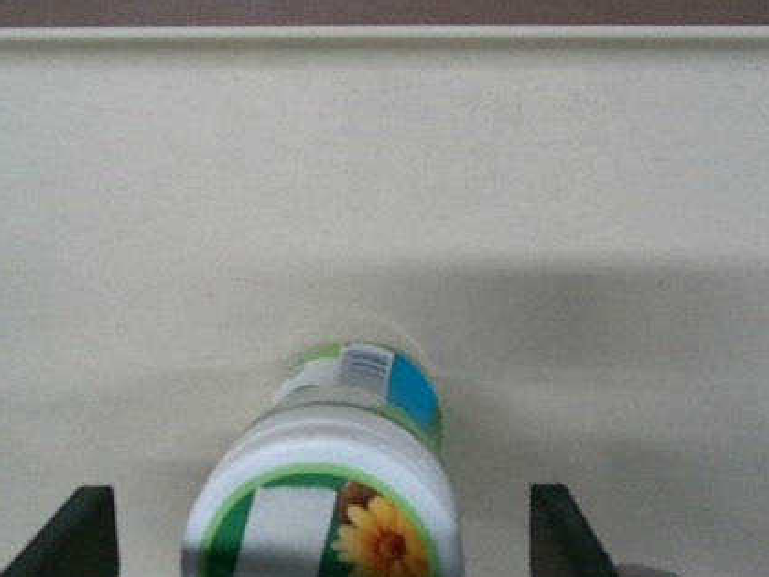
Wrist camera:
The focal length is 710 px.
**How far left/right, up/down and in/out from the fingertips is the cream tray seen at (54, 211)?
[A] right by 8.7 cm, down by 5.6 cm, forward by 6.6 cm
[B] left by 8.7 cm, up by 5.6 cm, forward by 6.6 cm
[C] left by 8.7 cm, down by 5.6 cm, forward by 6.6 cm
[D] right by 8.7 cm, up by 5.6 cm, forward by 6.6 cm**
[B]

**How long is a straight line from the fingertips to the green gum seen at (326, 532)?**
2.4 cm

